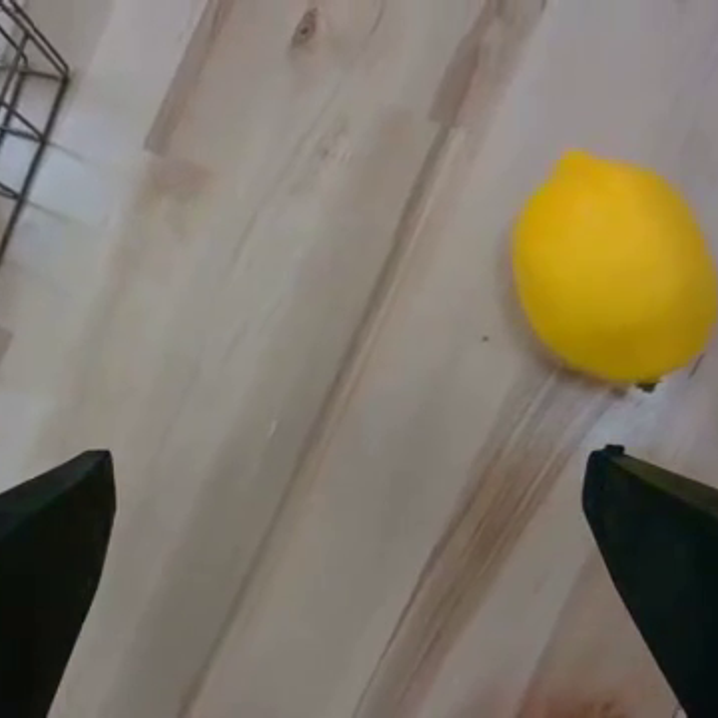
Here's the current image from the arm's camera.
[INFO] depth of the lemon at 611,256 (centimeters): 17.1
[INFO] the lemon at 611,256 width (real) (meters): 0.062
